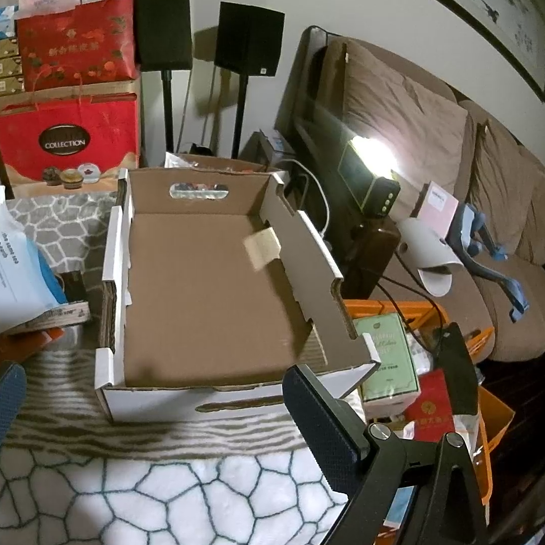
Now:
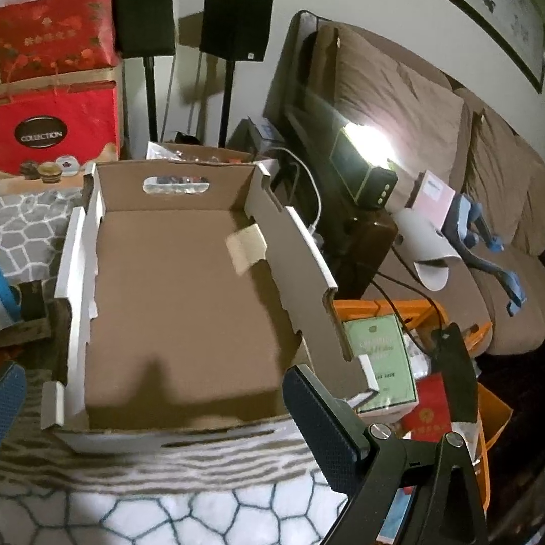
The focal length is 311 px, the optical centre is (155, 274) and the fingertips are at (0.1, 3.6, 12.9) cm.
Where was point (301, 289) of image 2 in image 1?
[312, 284]
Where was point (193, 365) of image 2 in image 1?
[216, 347]
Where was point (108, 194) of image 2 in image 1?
[137, 197]
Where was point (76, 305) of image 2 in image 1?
[118, 290]
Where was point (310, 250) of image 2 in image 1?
[321, 250]
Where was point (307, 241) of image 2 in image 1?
[317, 241]
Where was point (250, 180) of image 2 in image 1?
[265, 188]
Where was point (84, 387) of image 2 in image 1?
[123, 361]
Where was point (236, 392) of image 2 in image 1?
[255, 370]
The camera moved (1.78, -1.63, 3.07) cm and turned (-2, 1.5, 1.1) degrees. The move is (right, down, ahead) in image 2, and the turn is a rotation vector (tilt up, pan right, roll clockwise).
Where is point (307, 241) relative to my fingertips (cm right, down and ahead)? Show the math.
Match in image 1: (317, 241)
Lens distortion: too large to triangulate
Depth ≈ 21.5 cm
Right of the camera ≈ 11.6 cm
Down from the camera ≈ -2.5 cm
Offset = (right, down, depth) - fingertips = (11.6, -2.5, 21.5) - (0.1, 3.6, 12.9) = (11.5, -6.1, 8.6) cm
Between the fingers? no
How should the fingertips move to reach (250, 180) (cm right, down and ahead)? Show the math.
Match in image 1: (265, 188)
Lens distortion: small
Corrected for the turn = (265, 188) rotated by (2, -1.5, -1.1) degrees = (255, 175)
Parallax in x = 255 - 250 = 5 px, too small to triangulate
Depth ≈ 31.0 cm
Right of the camera ≈ 10.1 cm
Down from the camera ≈ -10.0 cm
Offset = (right, down, depth) - fingertips = (10.1, -10.0, 31.0) - (0.1, 3.6, 12.9) = (10.0, -13.6, 18.1) cm
Between the fingers? no
